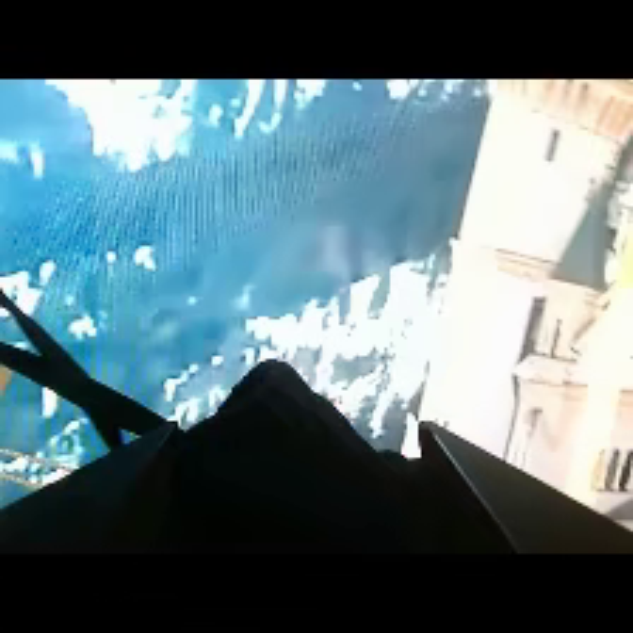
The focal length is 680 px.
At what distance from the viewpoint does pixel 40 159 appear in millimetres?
163

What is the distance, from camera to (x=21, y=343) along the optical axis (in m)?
0.167

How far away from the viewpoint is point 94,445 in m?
0.174
